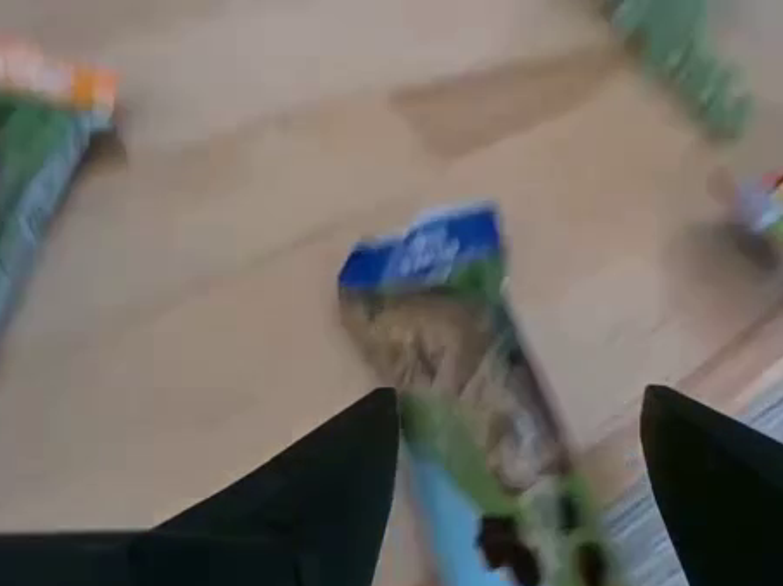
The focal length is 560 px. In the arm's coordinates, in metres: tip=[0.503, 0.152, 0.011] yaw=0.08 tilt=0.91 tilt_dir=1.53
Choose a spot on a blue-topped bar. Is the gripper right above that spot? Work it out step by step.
Blue-topped bar: at (458, 374)
Where the gripper would land: (508, 430)
Error right in the image ≈ -0.012 m
Error up in the image ≈ 0.012 m
Image right, in the arm's axes = (cos(yaw), sin(yaw)) = (cos(0.08), sin(0.08)) = (0.997, 0.080)
Image up, in the arm's axes = (-sin(yaw), cos(yaw)) = (-0.080, 0.997)
Move = error right * image right + error up * image up = -0.012 * (0.997, 0.080) + 0.012 * (-0.080, 0.997) = (-0.013, 0.011) m
New position = tip + move = (0.503, 0.152) + (-0.013, 0.011) = (0.490, 0.163) m
Distance to move = sqrt((-0.013)^2 + 0.011^2) = 0.017 m
Lined up (within 0.02 m)? 0.017 < 0.02, so yes
